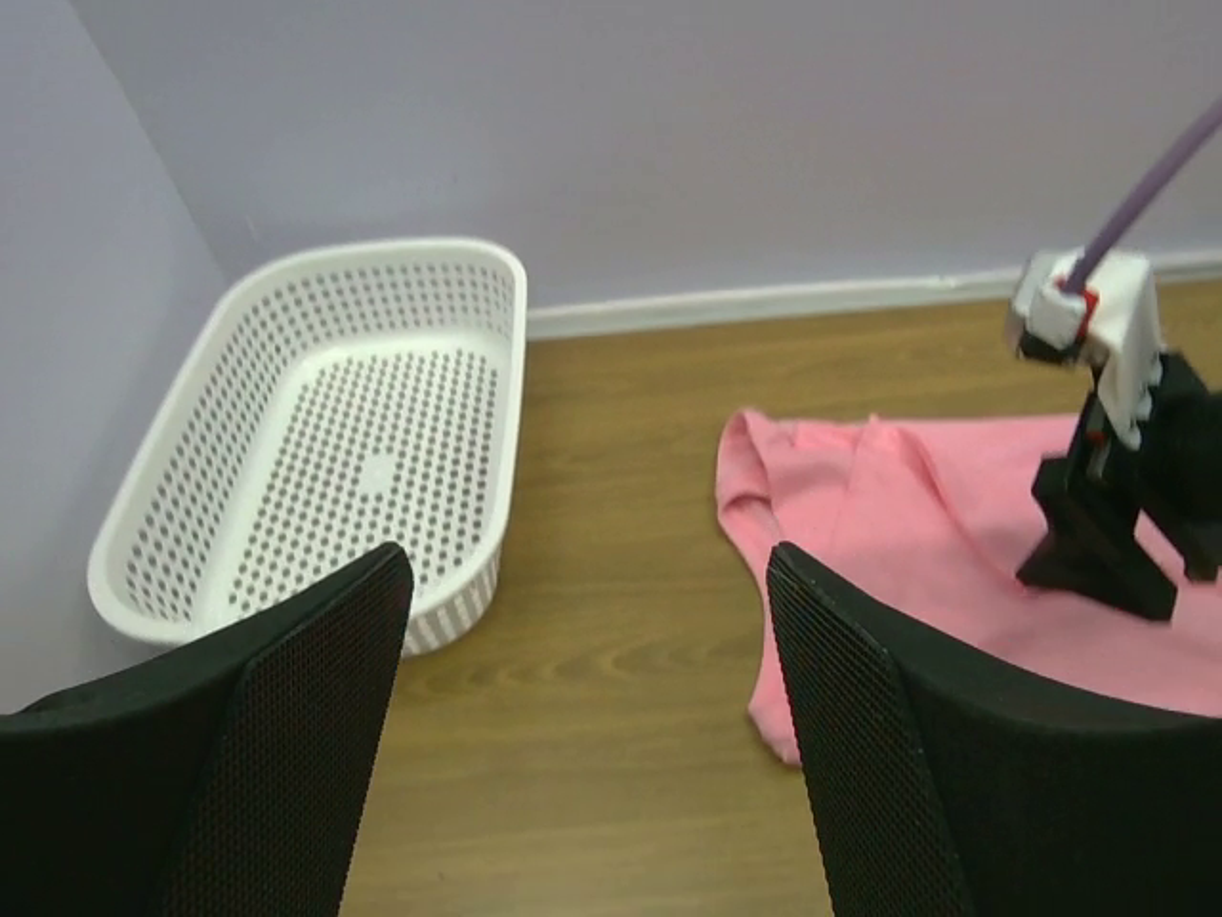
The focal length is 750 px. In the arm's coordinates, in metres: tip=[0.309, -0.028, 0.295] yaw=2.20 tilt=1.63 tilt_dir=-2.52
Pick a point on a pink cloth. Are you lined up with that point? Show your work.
Pink cloth: at (919, 511)
Spot straight below the gripper: (642, 904)
Offset right in the image ≈ 0.193 m
Offset up in the image ≈ 0.227 m
Image right, in the arm's axes = (cos(yaw), sin(yaw)) = (cos(2.20), sin(2.20)) = (-0.589, 0.808)
Image up, in the arm's axes = (-sin(yaw), cos(yaw)) = (-0.808, -0.589)
Move = offset right × image right + offset up × image up = 0.193 × (-0.589, 0.808) + 0.227 × (-0.808, -0.589) = (-0.297, 0.022) m
Target = tip + move = (0.309, -0.028) + (-0.297, 0.022) = (0.012, -0.006) m
Length of the move = √((-0.297)² + 0.022²) = 0.298 m
Lined up (within 0.02 m)? 0.298 ≥ 0.02, so no
